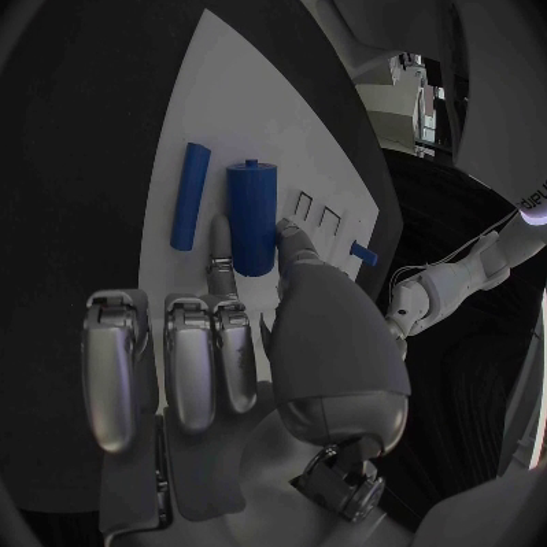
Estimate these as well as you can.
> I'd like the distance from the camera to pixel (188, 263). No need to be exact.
approximately 12 centimeters
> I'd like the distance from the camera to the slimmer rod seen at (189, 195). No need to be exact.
approximately 9 centimeters
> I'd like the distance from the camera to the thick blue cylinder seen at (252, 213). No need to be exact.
approximately 11 centimeters
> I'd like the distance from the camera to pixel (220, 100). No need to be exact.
approximately 9 centimeters
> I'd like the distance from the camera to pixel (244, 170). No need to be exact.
approximately 10 centimeters
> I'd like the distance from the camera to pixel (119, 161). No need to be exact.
approximately 7 centimeters
